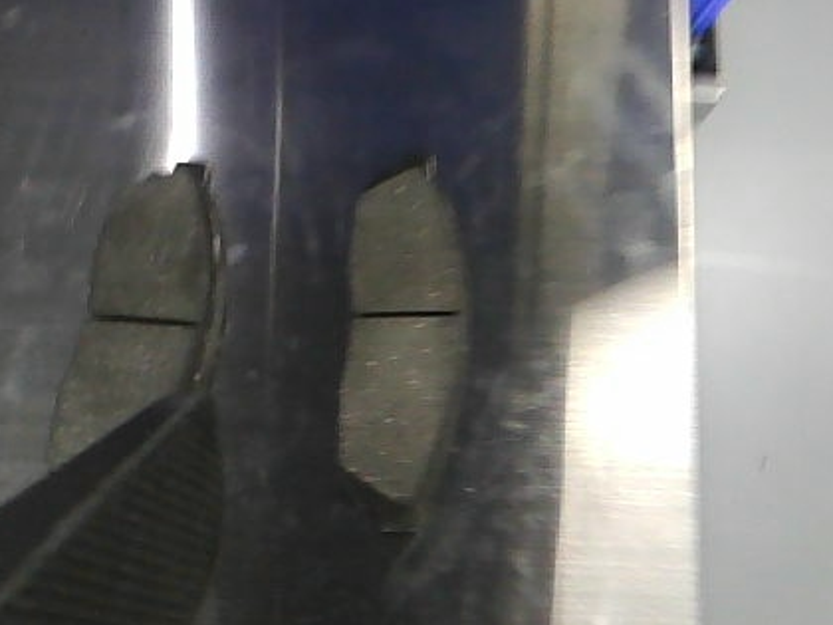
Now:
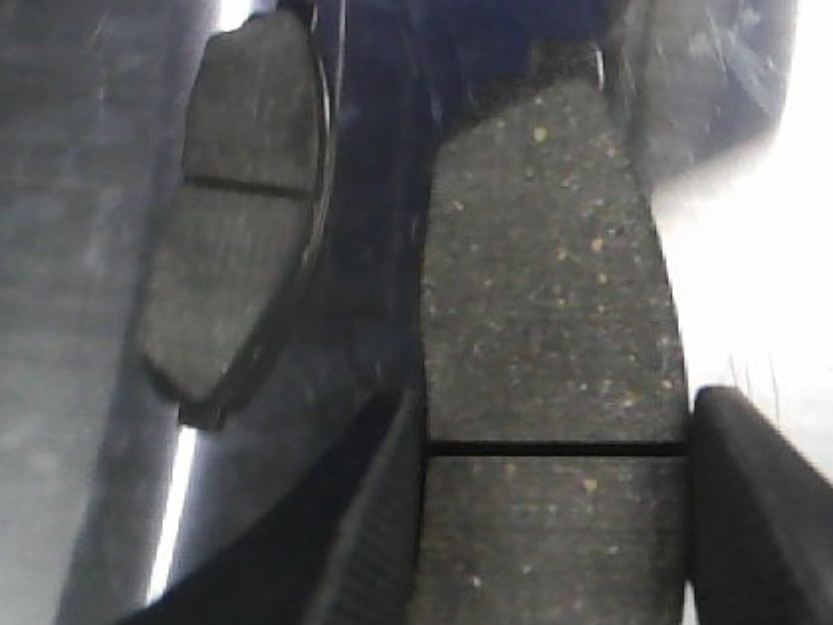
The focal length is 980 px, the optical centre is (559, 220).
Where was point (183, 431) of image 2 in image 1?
hidden
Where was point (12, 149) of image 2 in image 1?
out of view
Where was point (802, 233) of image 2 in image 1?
[627, 334]
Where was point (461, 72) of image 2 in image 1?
[334, 213]
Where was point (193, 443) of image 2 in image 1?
hidden
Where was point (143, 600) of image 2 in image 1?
out of view
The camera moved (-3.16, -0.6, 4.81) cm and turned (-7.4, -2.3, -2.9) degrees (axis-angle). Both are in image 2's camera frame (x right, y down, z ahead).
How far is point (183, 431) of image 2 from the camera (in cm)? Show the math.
Same point in image 1: hidden, so can't triangulate
Depth ≈ 24.4 cm
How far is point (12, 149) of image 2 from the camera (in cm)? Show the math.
Same point in image 1: out of view, so can't triangulate
Depth ≈ 25.6 cm
